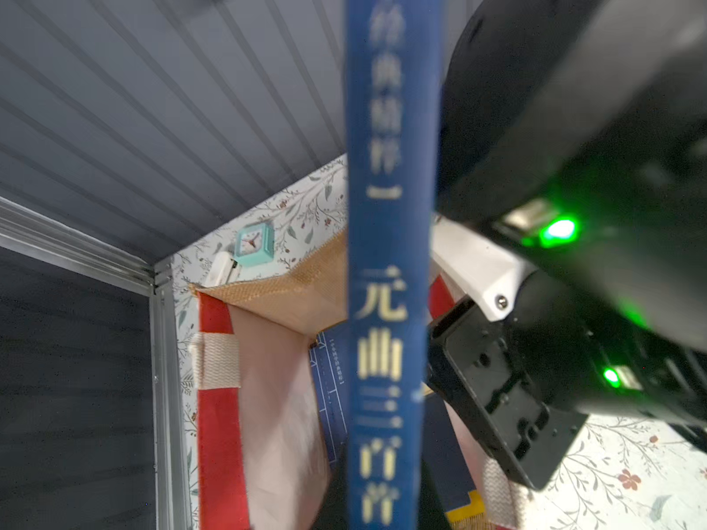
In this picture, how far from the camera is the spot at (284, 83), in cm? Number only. 46.9
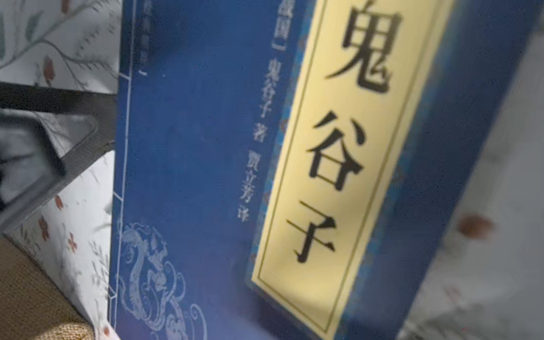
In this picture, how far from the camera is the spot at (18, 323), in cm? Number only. 20.9
